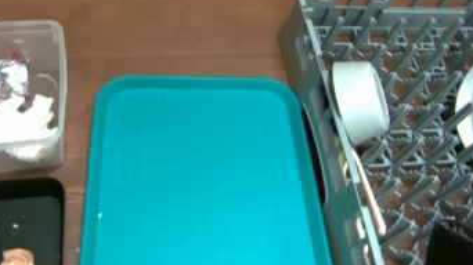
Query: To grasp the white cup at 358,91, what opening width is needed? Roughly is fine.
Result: 6 cm
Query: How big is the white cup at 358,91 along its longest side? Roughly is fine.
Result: 10 cm
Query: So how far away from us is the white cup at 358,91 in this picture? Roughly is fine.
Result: 57 cm
